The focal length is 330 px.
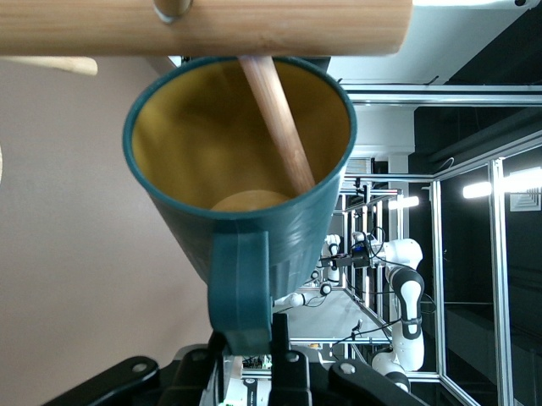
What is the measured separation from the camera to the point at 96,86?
0.45 metres

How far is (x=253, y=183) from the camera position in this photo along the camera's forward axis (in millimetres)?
183

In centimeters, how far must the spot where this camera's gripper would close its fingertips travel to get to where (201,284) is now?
89.5

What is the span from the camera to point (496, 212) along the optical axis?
1.33 metres

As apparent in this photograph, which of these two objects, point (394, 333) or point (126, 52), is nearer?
point (126, 52)

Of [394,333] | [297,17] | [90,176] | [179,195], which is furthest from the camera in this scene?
[394,333]

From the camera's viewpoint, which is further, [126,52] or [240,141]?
[240,141]

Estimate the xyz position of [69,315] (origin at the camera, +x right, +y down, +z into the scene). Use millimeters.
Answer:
(-246, 131, 390)

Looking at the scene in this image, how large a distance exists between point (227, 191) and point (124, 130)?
7.7 cm

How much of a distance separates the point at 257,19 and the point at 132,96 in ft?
1.76

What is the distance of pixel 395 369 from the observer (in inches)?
45.30

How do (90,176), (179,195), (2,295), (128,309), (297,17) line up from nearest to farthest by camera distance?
(297,17) → (179,195) → (2,295) → (90,176) → (128,309)

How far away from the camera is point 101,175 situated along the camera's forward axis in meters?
0.46

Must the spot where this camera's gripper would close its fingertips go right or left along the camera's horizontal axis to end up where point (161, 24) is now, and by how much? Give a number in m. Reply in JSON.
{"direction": "left", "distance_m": 0.019}

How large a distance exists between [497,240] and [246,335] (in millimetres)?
1527

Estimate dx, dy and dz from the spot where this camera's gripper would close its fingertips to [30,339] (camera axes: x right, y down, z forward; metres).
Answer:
(-0.238, 0.074, 0.168)

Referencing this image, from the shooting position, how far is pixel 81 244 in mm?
414

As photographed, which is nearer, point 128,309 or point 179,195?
point 179,195

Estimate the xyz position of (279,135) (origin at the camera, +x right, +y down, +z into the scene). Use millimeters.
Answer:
(2, -26, 118)

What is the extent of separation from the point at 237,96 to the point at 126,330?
0.51m

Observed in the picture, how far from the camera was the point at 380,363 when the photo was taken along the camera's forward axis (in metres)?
1.20

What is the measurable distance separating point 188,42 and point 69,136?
0.38 meters

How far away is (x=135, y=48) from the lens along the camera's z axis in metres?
0.09

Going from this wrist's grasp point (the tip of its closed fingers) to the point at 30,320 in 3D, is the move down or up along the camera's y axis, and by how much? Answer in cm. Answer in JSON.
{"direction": "down", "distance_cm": 5.4}

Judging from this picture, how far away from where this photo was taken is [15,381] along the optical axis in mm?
315

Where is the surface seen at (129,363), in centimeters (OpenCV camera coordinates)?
(-4.9, 5.3, 11.0)

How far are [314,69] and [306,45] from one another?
38mm
